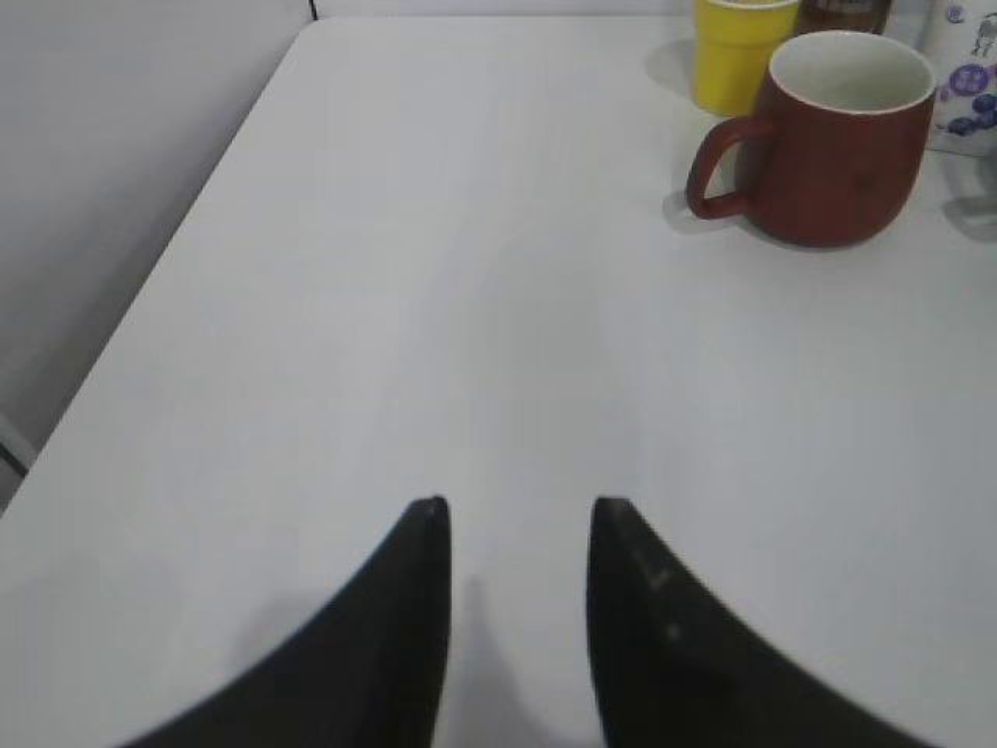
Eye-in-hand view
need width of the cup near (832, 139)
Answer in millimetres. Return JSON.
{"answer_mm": 85}

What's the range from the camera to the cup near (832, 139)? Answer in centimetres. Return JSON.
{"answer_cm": 36.4}

